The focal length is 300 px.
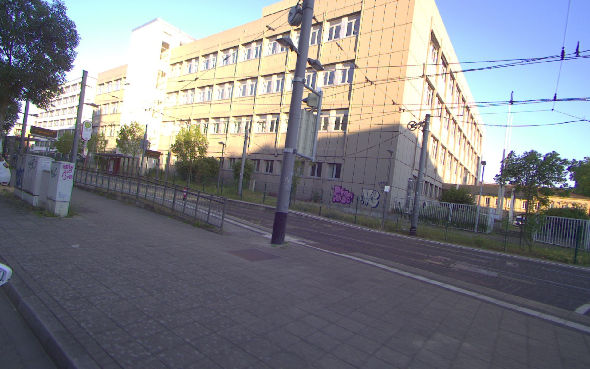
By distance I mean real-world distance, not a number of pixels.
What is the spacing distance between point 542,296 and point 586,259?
1202cm

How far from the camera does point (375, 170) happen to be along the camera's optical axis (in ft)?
89.5

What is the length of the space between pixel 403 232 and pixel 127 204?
47.2ft

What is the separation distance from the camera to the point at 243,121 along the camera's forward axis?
127 ft

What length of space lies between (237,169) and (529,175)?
2607cm

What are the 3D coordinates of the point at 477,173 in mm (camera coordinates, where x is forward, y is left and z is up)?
(67645, -40473, 4038)

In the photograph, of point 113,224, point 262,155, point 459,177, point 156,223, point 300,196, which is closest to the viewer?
point 113,224

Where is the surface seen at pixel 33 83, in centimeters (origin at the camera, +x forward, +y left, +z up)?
(1036, 900, 359)

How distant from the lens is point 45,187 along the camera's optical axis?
27.7 ft

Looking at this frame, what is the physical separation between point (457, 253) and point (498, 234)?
52.8 feet

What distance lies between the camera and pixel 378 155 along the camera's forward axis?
27165 mm

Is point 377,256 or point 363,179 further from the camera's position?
point 363,179

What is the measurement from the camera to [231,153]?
3916 centimetres

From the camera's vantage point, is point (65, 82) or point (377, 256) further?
point (65, 82)

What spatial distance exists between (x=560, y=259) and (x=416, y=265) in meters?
11.3

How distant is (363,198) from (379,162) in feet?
11.3

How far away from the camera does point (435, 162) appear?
37.7 m

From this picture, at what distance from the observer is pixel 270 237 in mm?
9061

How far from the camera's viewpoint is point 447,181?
141 ft

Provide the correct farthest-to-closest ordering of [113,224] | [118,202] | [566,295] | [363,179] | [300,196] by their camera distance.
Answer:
1. [300,196]
2. [363,179]
3. [118,202]
4. [113,224]
5. [566,295]

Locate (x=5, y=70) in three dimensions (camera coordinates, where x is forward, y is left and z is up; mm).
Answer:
(9713, 9314, 3759)

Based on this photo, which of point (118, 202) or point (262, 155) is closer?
point (118, 202)

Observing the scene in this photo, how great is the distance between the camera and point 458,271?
7818 mm
